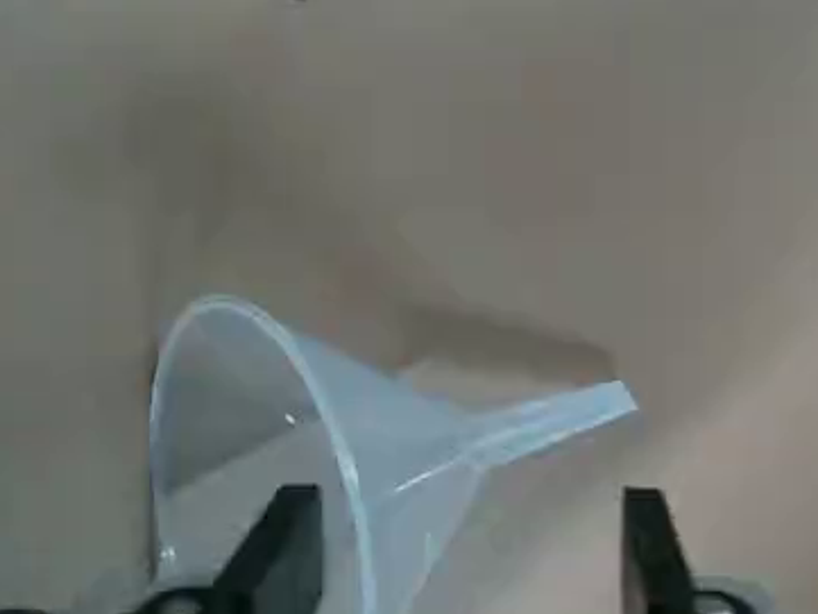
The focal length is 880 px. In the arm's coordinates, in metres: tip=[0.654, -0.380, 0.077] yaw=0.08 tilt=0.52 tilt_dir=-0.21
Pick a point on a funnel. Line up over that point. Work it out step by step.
Funnel: pixel (257, 411)
Spot straight below the gripper: (417, 470)
Gap right in the image ≈ -0.021 m
Gap up in the image ≈ -0.003 m
Image right, in the arm's axes = (cos(yaw), sin(yaw)) = (cos(0.08), sin(0.08)) = (0.997, 0.080)
Image up, in the arm's axes = (-sin(yaw), cos(yaw)) = (-0.080, 0.997)
Move = gap right × image right + gap up × image up = -0.021 × (0.997, 0.080) + (-0.003) × (-0.080, 0.997) = (-0.021, -0.005) m
Goal = tip + move = (0.654, -0.380) + (-0.021, -0.005) = (0.633, -0.385) m
Distance to move = √((-0.021)² + (-0.005)²) = 0.022 m
Lined up before the move (within 0.02 m)? 0.022 ≥ 0.02, so no
